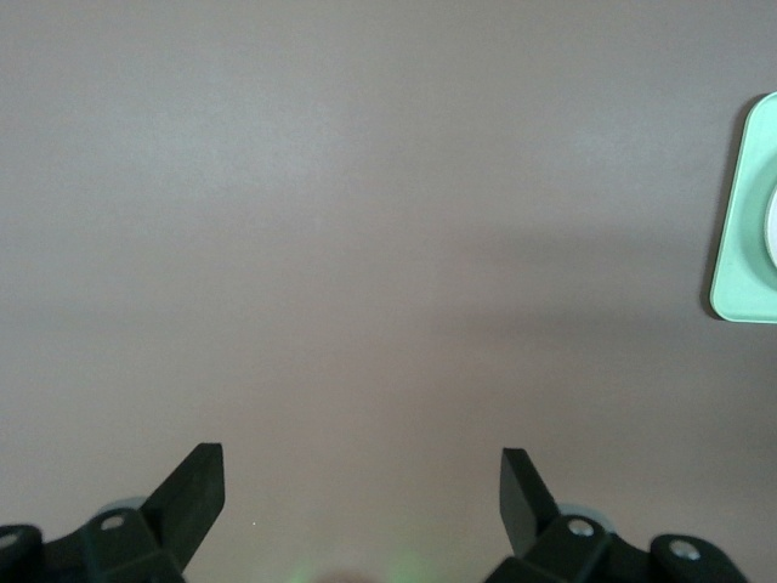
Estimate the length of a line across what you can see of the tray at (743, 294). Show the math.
Real size: about 22.4 cm
Edge pixels: (743, 132), (743, 321)
Size in pixels = 321 - 132 = 189 px
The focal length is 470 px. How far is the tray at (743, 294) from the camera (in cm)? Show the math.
Distance from the camera = focal length * real size / size in pixels = 470 * 22.4 / 189 = 55.7 cm
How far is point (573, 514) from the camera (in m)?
0.110
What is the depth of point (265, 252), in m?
0.572
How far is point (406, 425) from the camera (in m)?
0.620
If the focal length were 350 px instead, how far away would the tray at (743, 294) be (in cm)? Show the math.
Distance from the camera = focal length * real size / size in pixels = 350 * 22.4 / 189 = 41.5 cm
